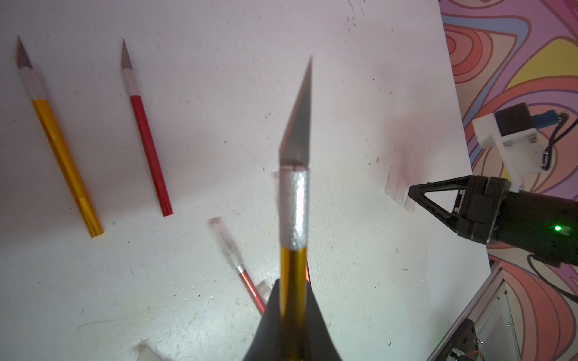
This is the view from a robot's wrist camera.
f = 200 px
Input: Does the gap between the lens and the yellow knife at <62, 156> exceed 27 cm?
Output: no
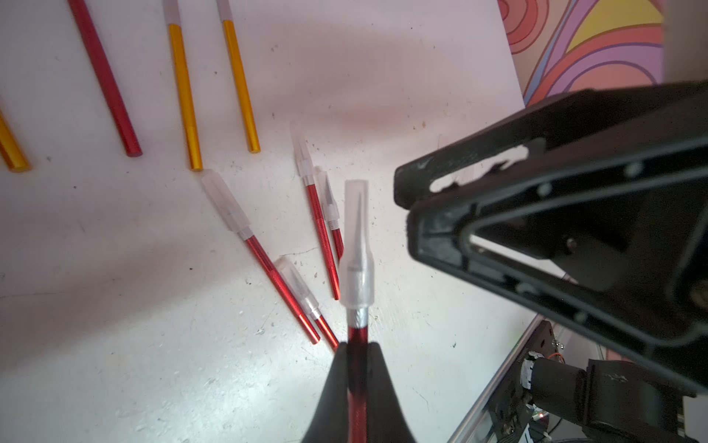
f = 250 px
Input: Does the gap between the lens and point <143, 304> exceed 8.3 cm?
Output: yes
